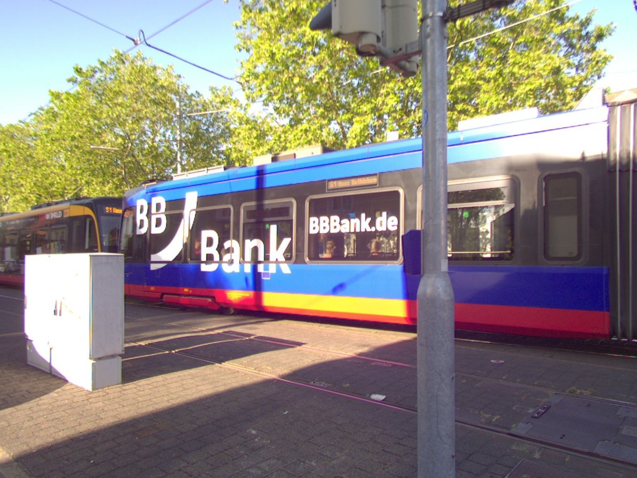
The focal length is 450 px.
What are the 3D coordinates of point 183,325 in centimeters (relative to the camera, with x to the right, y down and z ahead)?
(-277, 172, 924)

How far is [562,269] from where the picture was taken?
608 centimetres

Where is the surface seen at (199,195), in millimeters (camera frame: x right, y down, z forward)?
(-2773, -992, 10618)

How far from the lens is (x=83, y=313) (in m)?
4.61

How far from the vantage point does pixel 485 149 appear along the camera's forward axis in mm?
6774

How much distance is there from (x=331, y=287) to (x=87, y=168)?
25.1m

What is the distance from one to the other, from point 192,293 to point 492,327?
22.4ft

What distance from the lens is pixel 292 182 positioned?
29.5ft

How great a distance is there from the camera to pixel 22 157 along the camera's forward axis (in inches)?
1515

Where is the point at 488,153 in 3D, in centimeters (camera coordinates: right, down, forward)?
(251, -123, 676)

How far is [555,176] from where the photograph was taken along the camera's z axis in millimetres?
6198

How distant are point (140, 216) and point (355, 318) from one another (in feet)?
24.4

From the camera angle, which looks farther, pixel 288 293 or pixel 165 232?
pixel 165 232

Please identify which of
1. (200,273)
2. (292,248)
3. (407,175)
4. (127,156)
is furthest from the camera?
(127,156)

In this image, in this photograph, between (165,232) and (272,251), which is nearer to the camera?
(272,251)

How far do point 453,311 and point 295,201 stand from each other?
360 cm

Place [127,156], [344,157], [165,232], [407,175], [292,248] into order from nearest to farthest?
[407,175]
[344,157]
[292,248]
[165,232]
[127,156]

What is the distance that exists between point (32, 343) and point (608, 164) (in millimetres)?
8870

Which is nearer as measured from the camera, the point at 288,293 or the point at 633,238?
the point at 633,238

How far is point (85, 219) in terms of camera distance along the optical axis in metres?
14.8

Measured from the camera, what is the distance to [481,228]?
9157mm

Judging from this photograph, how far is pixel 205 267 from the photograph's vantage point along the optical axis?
10329 mm

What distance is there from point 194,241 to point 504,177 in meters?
6.88
